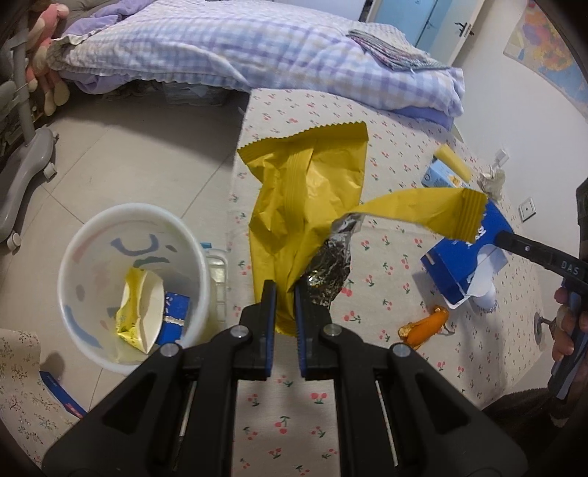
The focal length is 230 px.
Say the depth of the spot at pixel <92, 254>.
Approx. 20.8 centimetres
Say the depth of the spot at pixel <308, 89>.
Approx. 42.0 centimetres
Say the depth of the spot at pixel <311, 330>.
Approx. 7.8 centimetres
Say the depth of the spot at pixel <258, 238>.
Approx. 12.2 centimetres
Say the depth of the spot at pixel <129, 356>.
Approx. 20.2 centimetres
Say the depth of the spot at pixel <219, 204>.
Approx. 60.0 centimetres
